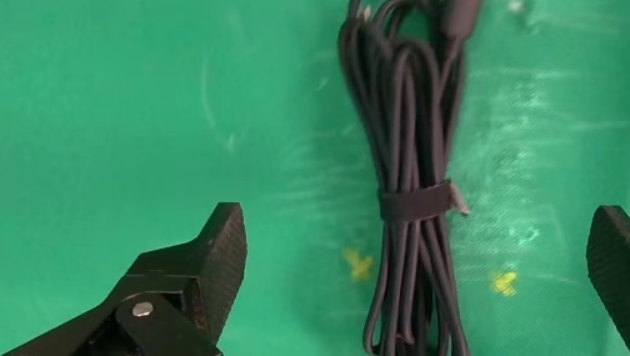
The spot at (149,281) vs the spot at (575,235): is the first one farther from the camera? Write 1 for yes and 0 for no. 0
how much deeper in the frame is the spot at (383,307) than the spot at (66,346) 107 mm
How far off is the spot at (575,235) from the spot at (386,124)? 88 mm
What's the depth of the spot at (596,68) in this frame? 188 mm
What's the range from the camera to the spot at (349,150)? 213 mm
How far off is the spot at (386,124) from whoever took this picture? 195 mm
